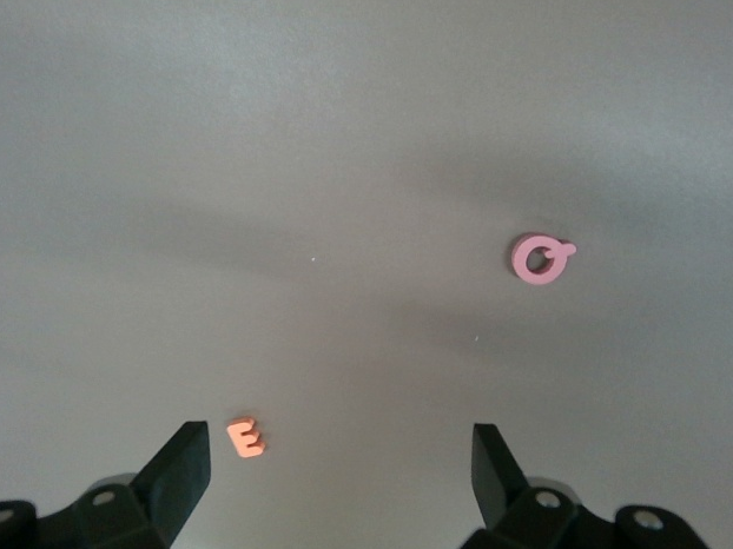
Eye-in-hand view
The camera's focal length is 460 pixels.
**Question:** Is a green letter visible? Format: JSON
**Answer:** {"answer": false}

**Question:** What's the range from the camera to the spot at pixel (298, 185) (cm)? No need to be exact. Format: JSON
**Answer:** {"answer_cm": 30}

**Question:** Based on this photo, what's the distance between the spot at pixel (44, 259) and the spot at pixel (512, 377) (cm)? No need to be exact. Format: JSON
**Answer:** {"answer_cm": 35}

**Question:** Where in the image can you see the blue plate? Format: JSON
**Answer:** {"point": null}

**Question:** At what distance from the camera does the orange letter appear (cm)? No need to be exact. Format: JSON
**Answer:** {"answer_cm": 36}

